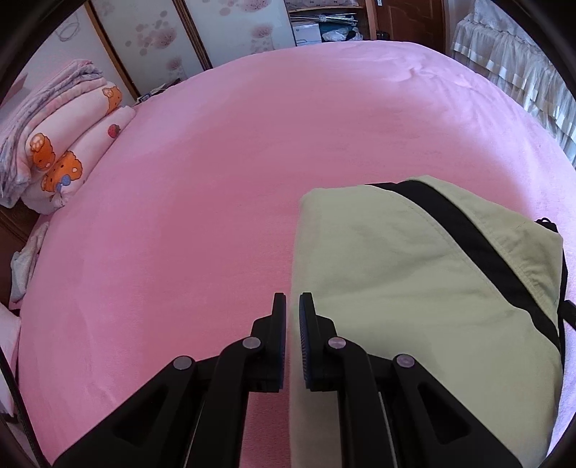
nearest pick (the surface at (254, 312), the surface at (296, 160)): the surface at (254, 312)
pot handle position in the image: not in frame
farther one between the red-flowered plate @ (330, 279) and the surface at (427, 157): not in frame
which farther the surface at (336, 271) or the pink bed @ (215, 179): the pink bed @ (215, 179)
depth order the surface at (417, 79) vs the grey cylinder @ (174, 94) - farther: not visible
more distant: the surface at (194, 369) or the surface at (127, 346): the surface at (127, 346)
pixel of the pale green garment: (413, 288)
